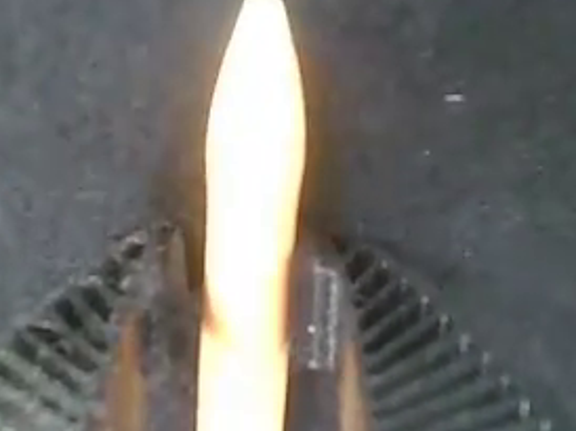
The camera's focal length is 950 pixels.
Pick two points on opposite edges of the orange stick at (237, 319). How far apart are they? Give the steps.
Physical size: about 1.1 cm
Edges: (201, 318), (287, 321)
Size in pixels = sqrt((287 - 201)^2 + (321 - 318)^2) = 86 px
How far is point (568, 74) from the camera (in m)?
0.109
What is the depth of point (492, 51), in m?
0.108
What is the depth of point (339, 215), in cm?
11.6
